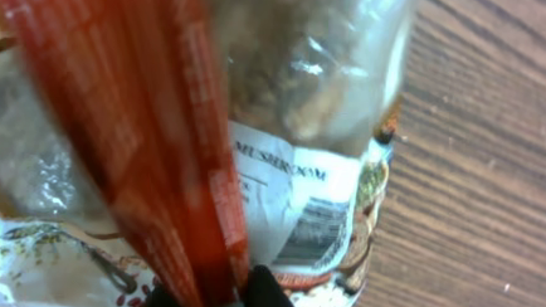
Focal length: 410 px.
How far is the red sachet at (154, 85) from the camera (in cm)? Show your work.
Real size ≈ 3.2 cm
Opposite edges: (65, 131), (214, 55)
Size in the image = sqrt((214 - 65)^2 + (131 - 55)^2) = 167 px
Distance from the camera = focal length * real size / size in the image = 410 * 3.2 / 167 = 7.9 cm
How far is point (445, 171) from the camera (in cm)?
12.0
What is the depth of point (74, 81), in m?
0.076
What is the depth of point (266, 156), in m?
0.079
